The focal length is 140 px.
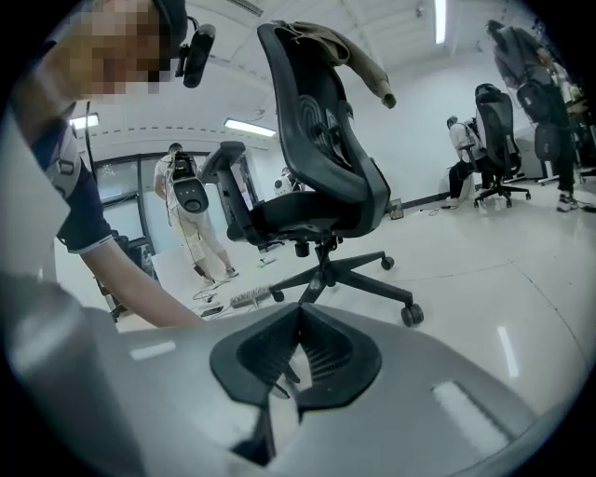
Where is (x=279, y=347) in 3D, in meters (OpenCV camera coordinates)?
(-0.015, 0.075, 0.079)

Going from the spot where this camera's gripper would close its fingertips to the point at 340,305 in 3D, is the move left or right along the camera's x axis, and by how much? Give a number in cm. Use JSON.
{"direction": "right", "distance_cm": 16.4}

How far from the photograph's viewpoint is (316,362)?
82mm

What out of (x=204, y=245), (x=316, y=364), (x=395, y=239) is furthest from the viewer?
(x=204, y=245)

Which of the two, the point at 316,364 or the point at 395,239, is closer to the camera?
the point at 316,364

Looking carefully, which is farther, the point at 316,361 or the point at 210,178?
the point at 210,178

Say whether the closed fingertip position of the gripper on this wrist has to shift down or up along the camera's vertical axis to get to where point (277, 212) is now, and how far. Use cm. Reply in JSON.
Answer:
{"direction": "up", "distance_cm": 10.7}

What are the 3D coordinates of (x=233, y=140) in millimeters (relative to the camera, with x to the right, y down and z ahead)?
(-1619, -2249, 2772)

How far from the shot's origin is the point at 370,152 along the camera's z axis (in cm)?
233.8

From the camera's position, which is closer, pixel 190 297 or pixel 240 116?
pixel 190 297

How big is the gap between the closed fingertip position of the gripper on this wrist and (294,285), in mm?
575

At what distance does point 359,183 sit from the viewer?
0.28 m

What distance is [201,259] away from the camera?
141.8cm

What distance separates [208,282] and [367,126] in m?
3.69

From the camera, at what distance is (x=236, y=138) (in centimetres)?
281.9

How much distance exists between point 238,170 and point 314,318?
13.181 feet

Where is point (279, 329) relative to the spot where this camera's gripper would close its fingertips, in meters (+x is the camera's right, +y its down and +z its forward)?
(-0.007, 0.006, -0.028)

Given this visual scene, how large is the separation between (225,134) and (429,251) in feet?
13.07

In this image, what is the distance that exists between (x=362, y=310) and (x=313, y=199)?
0.43 metres

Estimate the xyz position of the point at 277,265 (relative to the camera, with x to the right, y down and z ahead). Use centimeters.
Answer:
(-25.9, 33.0, 151.2)

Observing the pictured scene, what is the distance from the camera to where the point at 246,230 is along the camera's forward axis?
1.159 feet

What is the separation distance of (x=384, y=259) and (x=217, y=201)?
3.23 m

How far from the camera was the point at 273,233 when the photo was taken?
0.36 m

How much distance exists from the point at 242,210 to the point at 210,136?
3.40m

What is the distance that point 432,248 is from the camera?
2.165ft

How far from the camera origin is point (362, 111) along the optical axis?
2.13 meters

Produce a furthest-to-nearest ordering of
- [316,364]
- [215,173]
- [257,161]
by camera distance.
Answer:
1. [257,161]
2. [215,173]
3. [316,364]
